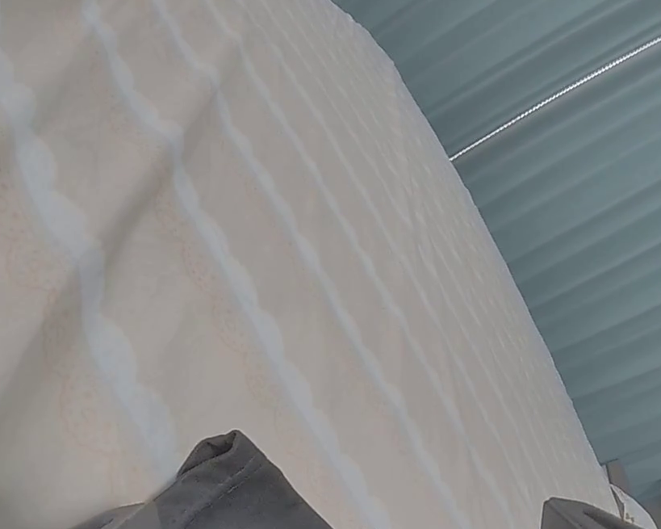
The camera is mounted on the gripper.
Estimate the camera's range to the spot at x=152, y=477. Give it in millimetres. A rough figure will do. 123 millimetres
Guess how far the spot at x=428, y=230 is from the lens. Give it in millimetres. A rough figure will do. 548 millimetres
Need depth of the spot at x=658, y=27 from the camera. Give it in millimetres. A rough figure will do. 1027 millimetres
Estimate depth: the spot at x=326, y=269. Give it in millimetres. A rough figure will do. 279 millimetres
